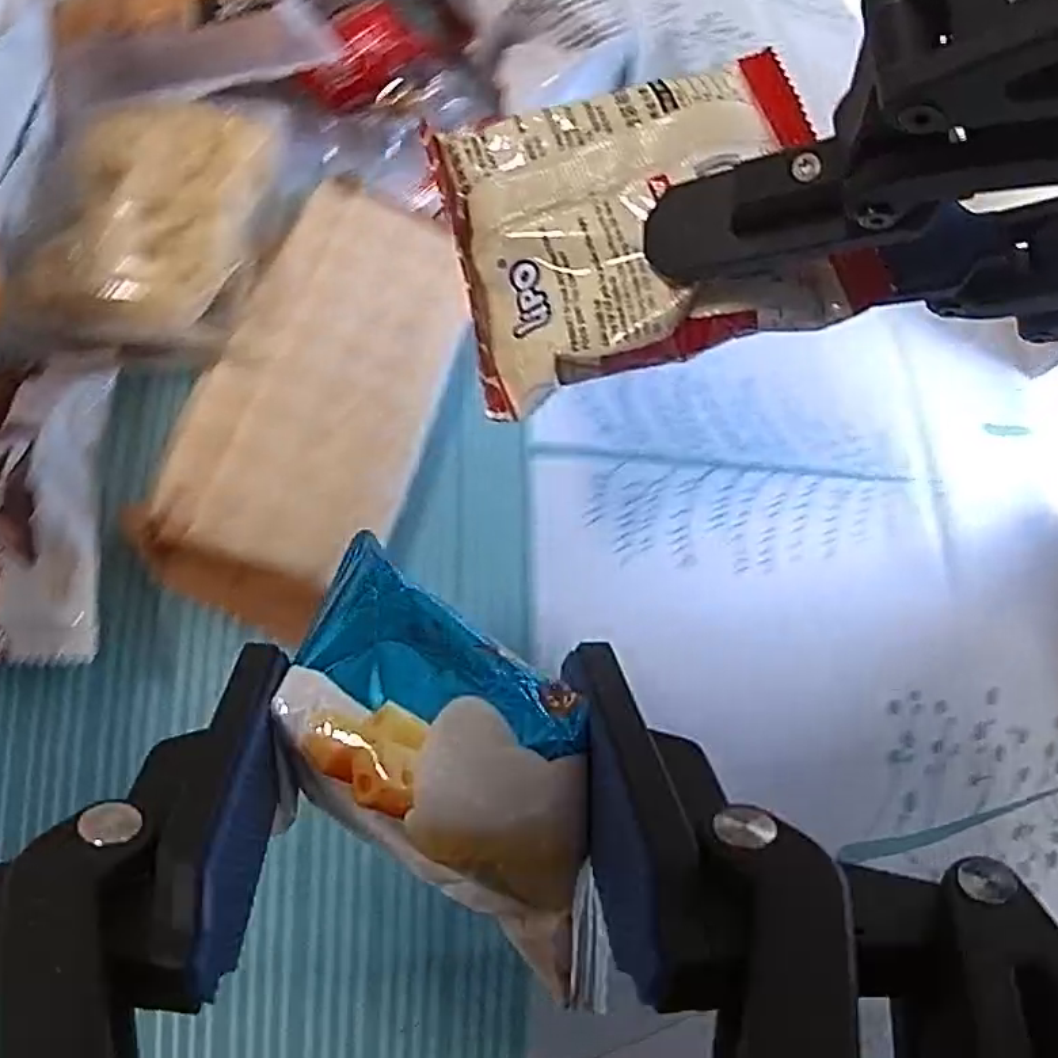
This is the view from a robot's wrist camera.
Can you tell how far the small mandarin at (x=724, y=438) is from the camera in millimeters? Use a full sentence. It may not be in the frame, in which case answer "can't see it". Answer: can't see it
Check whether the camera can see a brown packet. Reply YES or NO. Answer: YES
